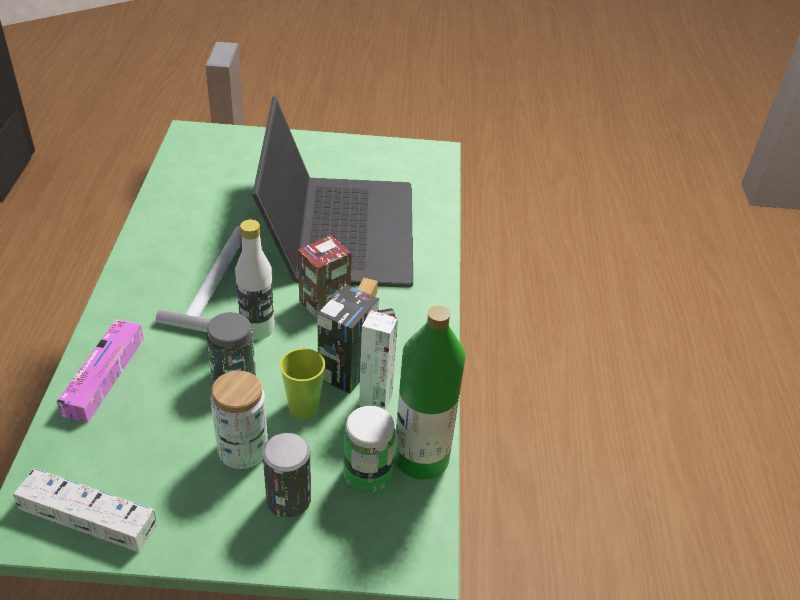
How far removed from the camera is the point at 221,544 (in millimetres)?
1235

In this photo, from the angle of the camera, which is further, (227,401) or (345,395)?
(345,395)

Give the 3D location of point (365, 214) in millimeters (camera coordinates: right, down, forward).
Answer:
(-71, -176, 1796)

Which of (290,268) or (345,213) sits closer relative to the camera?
(290,268)

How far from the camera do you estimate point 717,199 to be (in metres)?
3.34

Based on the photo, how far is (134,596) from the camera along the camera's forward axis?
6.636ft

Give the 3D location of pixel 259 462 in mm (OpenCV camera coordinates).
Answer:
(-215, 249, 1334)

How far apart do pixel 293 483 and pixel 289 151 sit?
2.579 ft

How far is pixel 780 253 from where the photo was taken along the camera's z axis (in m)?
3.11

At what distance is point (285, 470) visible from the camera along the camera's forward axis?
119.1 centimetres

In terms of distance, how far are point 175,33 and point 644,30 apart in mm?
2302

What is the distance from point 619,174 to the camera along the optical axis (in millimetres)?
3423

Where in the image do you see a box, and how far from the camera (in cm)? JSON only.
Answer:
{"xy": [86, 509], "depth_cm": 122.0}

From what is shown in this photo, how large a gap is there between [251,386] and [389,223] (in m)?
0.62

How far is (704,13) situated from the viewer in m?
4.58

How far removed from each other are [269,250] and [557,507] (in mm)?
1076

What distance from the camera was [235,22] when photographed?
13.757ft

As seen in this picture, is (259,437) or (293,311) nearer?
(259,437)
